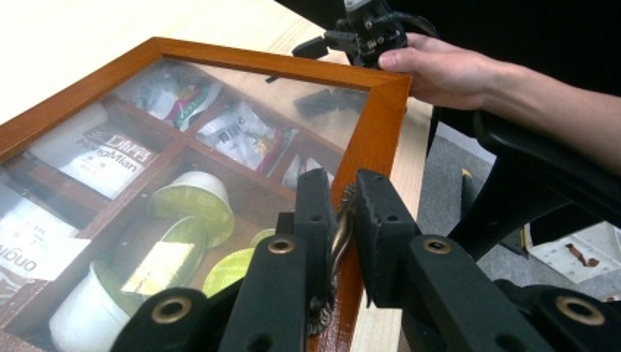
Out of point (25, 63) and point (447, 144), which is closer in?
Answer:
point (25, 63)
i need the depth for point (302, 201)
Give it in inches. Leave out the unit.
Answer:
3.5
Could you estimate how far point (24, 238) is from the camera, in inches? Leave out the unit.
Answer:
5.5
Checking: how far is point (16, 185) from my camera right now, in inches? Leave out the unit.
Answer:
6.5
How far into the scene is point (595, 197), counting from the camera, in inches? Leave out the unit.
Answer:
13.5
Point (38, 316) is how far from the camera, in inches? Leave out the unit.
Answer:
4.4
